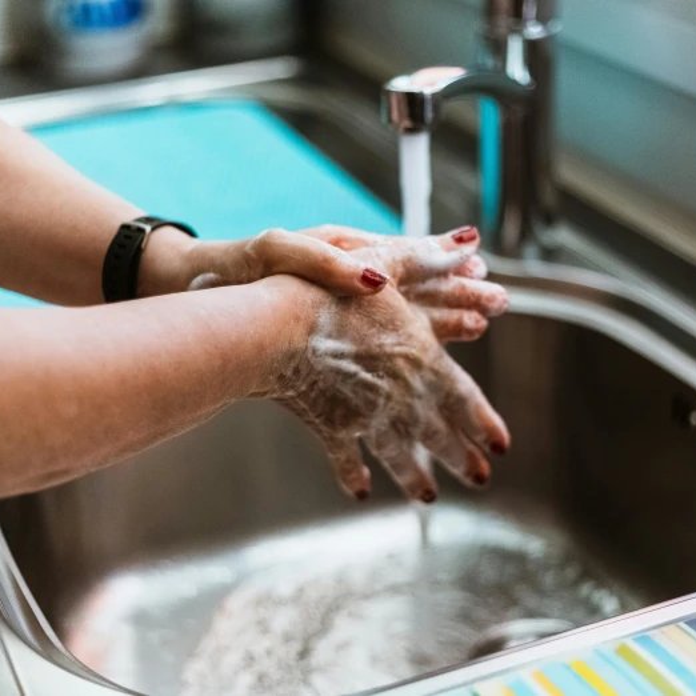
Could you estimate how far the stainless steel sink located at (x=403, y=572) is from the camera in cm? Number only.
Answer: 106.8
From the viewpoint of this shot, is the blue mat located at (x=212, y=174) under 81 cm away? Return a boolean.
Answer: False
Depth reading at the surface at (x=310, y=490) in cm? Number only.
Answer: 109.8
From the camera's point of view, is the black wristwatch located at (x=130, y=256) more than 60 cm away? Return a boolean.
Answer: True
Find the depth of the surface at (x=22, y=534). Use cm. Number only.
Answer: 99.0
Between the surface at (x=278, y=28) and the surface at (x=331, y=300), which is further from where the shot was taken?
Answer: surface at (x=278, y=28)
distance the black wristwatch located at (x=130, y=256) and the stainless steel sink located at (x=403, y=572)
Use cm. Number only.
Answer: 25.4
